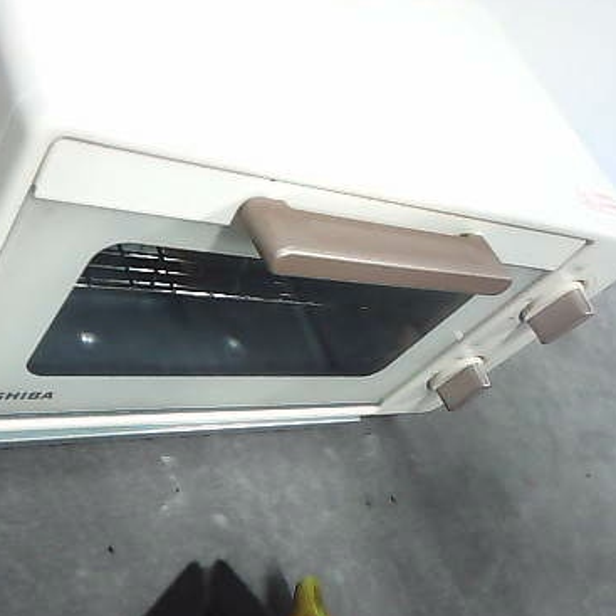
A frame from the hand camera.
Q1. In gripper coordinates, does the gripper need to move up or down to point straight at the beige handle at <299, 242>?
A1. Move up.

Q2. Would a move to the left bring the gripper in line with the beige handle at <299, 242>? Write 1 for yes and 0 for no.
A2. 0

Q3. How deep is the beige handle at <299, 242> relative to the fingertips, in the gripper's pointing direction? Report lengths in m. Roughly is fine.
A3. 0.15 m or so.

